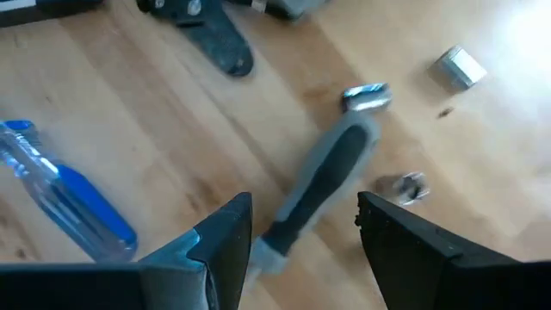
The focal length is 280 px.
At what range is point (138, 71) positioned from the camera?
170 millimetres

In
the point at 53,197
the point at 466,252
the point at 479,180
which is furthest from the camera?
the point at 479,180

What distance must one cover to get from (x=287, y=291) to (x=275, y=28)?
0.533 feet

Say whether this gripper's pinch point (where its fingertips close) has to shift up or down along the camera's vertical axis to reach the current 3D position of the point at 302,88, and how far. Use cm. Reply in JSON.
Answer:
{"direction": "up", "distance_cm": 6.2}

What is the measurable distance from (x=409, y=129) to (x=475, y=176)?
0.053 meters

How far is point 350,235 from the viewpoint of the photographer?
169 millimetres

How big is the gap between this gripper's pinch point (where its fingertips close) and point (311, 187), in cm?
3.7

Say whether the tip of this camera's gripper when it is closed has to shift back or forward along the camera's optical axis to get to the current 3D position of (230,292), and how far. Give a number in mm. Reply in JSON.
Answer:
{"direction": "back", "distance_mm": 33}

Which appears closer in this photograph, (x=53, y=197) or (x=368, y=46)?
(x=53, y=197)

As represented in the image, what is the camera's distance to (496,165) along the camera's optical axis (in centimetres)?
18.2

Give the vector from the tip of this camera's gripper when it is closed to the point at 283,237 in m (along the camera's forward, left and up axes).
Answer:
(0.038, 0.009, -0.024)

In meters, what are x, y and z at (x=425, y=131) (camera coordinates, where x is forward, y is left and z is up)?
(0.181, -0.094, 0.016)

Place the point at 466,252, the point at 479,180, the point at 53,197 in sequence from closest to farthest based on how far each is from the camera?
the point at 466,252 → the point at 53,197 → the point at 479,180

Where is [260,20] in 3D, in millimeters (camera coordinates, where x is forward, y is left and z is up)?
(180, 13, 88)

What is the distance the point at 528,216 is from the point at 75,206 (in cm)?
27.0

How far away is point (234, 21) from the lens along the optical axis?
0.584 ft

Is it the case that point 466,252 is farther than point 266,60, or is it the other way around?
point 266,60

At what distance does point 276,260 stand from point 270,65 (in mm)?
118

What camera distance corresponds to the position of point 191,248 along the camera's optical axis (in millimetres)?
64

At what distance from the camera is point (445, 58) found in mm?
180

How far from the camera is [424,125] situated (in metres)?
0.181

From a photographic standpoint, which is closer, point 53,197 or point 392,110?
point 53,197

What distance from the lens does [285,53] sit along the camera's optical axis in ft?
0.589

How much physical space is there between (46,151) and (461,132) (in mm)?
256

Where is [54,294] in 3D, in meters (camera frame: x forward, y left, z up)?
(0.036, 0.029, -0.018)

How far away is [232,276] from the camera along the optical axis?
78 millimetres

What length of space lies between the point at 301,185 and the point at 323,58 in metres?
0.087
